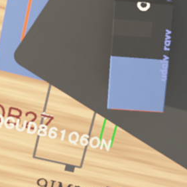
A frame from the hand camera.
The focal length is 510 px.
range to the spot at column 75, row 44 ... 44.6 centimeters.
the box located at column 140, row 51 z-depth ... 40.1 centimeters.
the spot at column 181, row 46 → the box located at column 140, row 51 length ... 5.6 centimeters.
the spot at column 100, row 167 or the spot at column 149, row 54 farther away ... The spot at column 100, row 167.
